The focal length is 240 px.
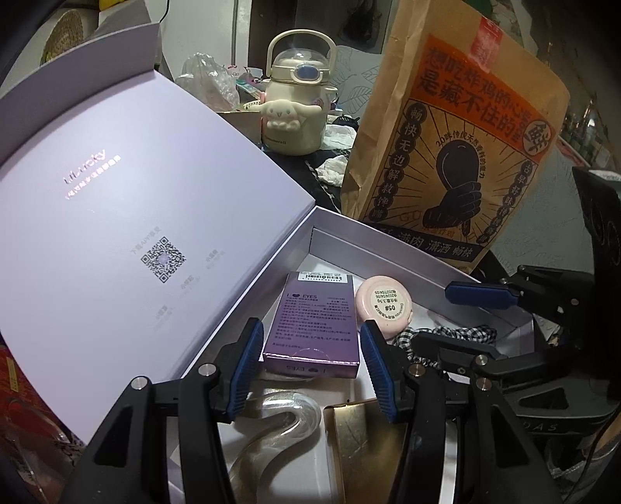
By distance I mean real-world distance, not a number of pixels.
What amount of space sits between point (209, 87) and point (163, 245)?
0.23m

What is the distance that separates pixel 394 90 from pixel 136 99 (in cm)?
19.3

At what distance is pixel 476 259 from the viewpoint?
0.681 ft

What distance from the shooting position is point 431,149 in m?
0.13

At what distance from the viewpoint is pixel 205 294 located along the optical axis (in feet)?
0.38

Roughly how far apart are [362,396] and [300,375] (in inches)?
2.49

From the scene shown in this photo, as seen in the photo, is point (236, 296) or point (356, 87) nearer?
point (236, 296)

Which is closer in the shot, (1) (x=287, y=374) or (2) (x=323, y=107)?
(1) (x=287, y=374)

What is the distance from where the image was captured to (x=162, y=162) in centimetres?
12.0

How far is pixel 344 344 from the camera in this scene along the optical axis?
0.391ft

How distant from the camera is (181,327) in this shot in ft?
0.34

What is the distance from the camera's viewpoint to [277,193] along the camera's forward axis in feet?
0.53

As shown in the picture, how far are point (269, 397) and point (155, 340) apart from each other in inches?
2.60

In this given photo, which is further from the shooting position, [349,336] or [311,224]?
[311,224]

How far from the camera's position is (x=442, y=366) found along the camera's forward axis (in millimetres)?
106

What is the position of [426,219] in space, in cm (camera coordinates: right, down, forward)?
(9.5, -3.5, 17.6)

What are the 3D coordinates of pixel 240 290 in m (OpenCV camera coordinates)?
(-0.038, 0.016, 0.127)

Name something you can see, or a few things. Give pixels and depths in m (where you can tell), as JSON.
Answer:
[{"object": "handle", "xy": [333, 54]}, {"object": "open white gift box", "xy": [388, 248], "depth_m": 0.177}, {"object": "tall brown paper bag", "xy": [458, 155], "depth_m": 0.131}, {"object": "gold box", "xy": [365, 434], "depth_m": 0.100}]
